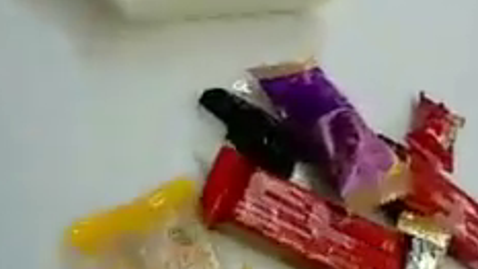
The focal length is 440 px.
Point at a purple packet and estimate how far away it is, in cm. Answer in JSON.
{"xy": [370, 175], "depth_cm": 15.7}
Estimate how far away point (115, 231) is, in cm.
15.2
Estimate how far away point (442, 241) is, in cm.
15.2
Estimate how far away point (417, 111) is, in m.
0.205
